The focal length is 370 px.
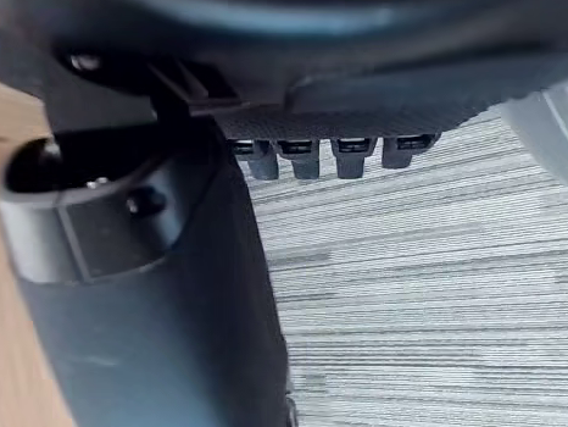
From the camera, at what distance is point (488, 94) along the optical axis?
2.40 inches

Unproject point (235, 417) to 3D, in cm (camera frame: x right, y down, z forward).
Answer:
(-0.8, 3.6, 6.3)

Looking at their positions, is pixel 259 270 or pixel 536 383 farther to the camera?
pixel 536 383

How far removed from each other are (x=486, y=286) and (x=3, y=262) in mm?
1059

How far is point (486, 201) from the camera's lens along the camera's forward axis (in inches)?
20.74

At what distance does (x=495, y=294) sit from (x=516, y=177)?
0.175 meters

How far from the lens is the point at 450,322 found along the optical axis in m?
0.553

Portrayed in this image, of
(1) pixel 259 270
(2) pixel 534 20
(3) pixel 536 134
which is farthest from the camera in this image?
(3) pixel 536 134

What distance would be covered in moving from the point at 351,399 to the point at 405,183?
0.389 meters

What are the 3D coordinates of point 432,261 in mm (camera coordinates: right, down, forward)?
(236, 77, 565)

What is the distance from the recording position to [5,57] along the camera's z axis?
50 mm

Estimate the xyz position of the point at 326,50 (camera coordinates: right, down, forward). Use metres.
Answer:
(0.006, -0.022, 0.051)

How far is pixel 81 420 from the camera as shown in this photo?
0.064 metres

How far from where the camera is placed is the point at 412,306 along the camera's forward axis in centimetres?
57.9

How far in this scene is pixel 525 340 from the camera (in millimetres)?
505

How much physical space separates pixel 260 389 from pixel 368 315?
585 mm

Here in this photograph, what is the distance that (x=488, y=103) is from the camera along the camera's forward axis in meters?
0.066

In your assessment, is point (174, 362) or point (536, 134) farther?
point (536, 134)

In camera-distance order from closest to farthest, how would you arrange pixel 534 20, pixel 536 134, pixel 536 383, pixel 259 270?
pixel 534 20
pixel 259 270
pixel 536 134
pixel 536 383

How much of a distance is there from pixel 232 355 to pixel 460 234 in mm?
558

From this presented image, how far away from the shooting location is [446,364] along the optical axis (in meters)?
0.557

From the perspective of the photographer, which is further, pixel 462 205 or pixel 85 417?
pixel 462 205
